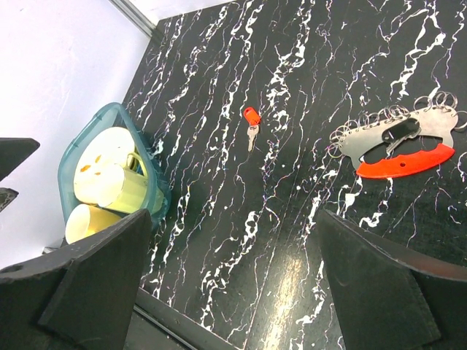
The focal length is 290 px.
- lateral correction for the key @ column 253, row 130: right
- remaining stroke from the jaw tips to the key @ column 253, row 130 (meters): 0.333
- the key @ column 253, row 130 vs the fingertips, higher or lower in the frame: higher
